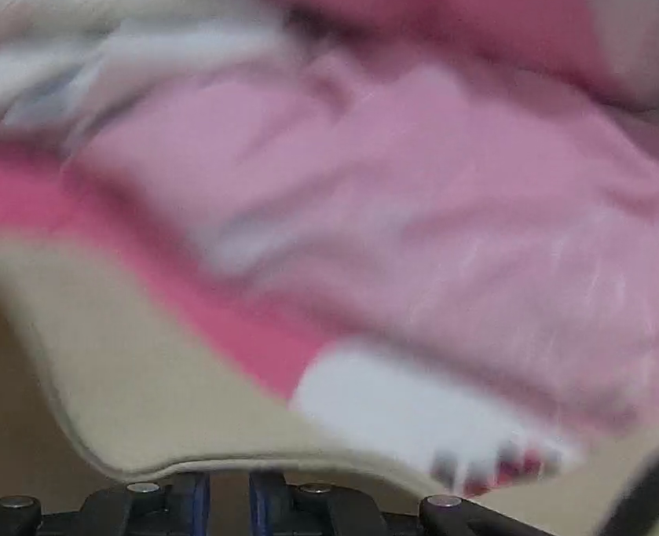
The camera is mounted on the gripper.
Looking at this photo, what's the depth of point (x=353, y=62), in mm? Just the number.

408

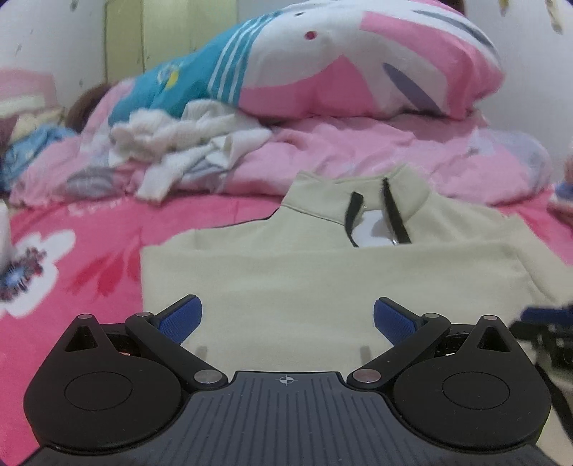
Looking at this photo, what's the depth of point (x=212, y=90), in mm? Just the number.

496

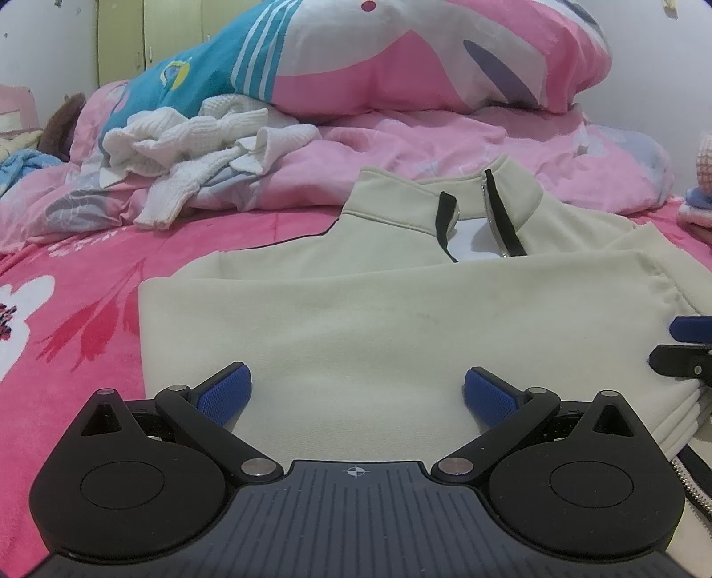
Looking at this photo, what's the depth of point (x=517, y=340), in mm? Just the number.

161

